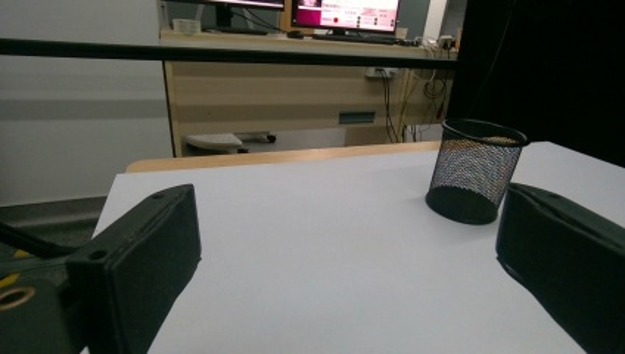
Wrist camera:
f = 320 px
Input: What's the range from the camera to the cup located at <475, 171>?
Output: 33.6 cm
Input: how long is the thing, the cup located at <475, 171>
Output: 12.6 cm
